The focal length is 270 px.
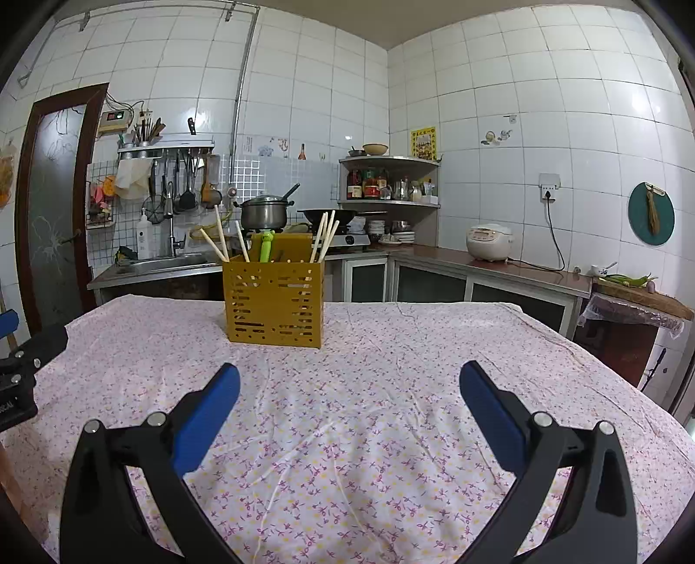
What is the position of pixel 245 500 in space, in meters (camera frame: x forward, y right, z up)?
(0.140, -0.077, -0.161)

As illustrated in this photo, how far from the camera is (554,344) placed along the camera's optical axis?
1.237 ft

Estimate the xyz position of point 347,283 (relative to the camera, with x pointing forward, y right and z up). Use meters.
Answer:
(1.410, -0.005, 0.006)

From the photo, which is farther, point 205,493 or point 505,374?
point 505,374

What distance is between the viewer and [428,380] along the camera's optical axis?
315mm

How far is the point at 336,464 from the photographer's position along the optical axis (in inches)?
7.41

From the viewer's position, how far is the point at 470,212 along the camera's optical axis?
166.0cm

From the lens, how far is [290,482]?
0.17 metres

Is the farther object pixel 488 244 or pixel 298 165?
pixel 298 165

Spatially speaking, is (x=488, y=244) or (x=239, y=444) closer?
(x=239, y=444)

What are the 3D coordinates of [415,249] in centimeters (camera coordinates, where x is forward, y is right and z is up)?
(166.4, 42.7, 22.6)

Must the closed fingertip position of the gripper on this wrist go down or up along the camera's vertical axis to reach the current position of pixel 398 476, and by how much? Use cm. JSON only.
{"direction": "down", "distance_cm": 12.0}

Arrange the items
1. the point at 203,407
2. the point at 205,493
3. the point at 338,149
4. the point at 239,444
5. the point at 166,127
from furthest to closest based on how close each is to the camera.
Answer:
the point at 338,149, the point at 166,127, the point at 239,444, the point at 205,493, the point at 203,407

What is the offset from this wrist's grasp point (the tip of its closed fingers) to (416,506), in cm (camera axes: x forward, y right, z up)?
(1.4, 4.9, -12.8)

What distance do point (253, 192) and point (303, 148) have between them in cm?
49.0

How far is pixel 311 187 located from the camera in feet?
5.89

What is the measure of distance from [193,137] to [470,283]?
171.4 cm

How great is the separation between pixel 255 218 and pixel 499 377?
1.23 metres

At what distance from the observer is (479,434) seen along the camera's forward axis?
21.1 centimetres

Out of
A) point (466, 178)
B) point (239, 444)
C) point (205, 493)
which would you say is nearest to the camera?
point (205, 493)

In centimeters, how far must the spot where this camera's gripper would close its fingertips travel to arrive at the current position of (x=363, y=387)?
19.3

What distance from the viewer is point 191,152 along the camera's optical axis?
1.18 metres

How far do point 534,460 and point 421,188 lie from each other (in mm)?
1989

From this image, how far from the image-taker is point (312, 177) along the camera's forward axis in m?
1.78

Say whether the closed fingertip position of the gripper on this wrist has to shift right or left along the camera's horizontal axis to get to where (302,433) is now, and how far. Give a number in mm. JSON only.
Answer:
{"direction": "left", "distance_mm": 44}

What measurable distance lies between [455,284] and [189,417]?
1.30 meters

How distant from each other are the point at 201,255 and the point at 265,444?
4.362ft
